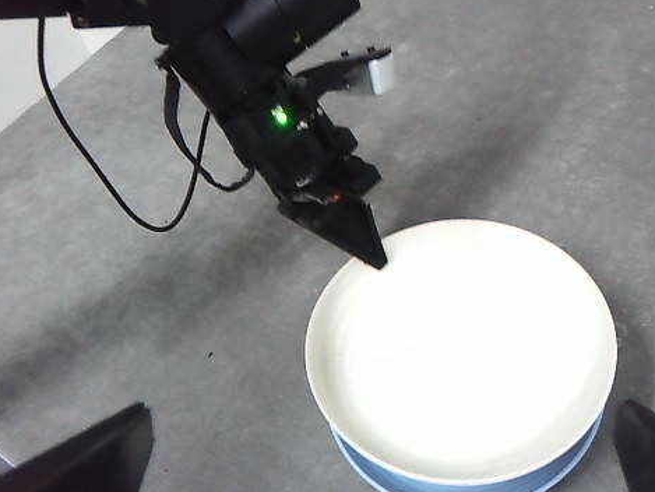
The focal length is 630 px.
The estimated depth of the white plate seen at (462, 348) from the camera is forty-two centimetres.
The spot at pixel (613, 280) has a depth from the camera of forty-eight centimetres.
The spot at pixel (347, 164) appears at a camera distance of forty-four centimetres.
